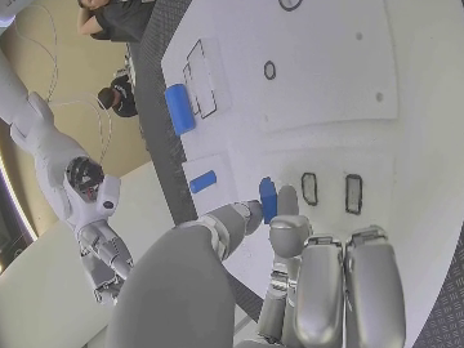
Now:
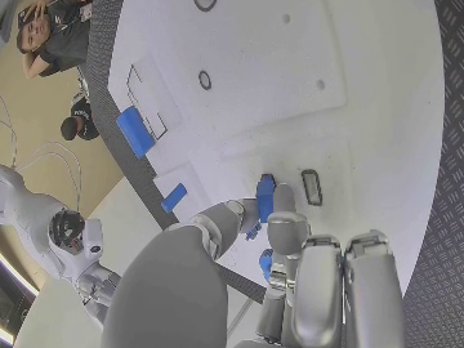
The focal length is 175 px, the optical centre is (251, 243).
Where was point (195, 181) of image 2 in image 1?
[227, 170]
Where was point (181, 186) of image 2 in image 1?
[211, 173]
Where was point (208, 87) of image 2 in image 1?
[271, 77]
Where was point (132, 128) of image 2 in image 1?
[177, 104]
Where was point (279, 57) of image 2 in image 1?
[346, 65]
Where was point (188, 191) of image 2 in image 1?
[218, 179]
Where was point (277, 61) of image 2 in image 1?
[344, 68]
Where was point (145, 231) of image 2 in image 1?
[155, 222]
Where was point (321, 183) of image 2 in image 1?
[363, 191]
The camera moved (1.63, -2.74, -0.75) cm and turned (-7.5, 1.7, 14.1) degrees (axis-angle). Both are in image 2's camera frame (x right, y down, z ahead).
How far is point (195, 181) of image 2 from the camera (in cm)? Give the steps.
In image 1: (227, 170)
Lens distortion: too large to triangulate
Depth ≈ 21.2 cm
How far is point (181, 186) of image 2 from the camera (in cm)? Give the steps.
In image 1: (211, 173)
Lens distortion: too large to triangulate
Depth ≈ 22.3 cm
